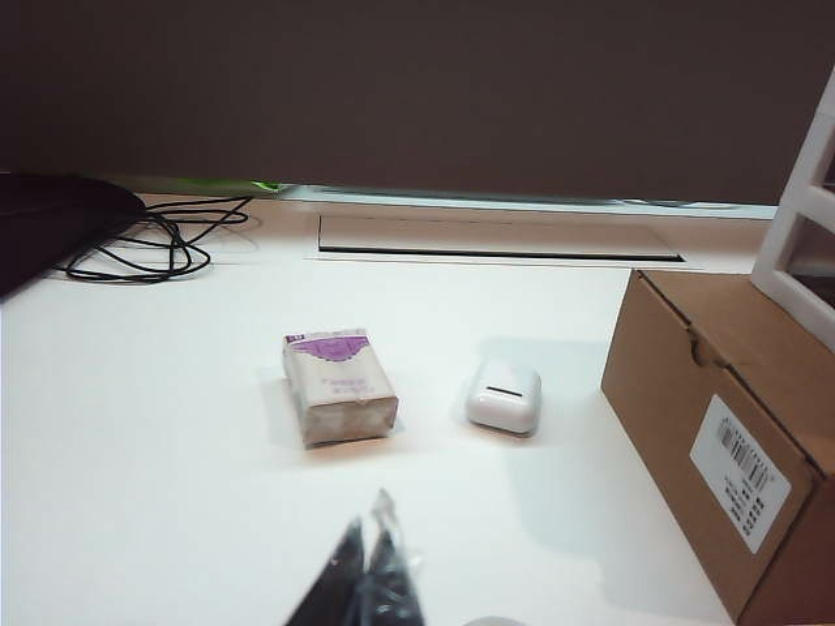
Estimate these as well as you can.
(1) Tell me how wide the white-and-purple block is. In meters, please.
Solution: 0.054
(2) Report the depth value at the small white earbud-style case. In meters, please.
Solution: 0.341
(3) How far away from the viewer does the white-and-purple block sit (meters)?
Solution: 0.325
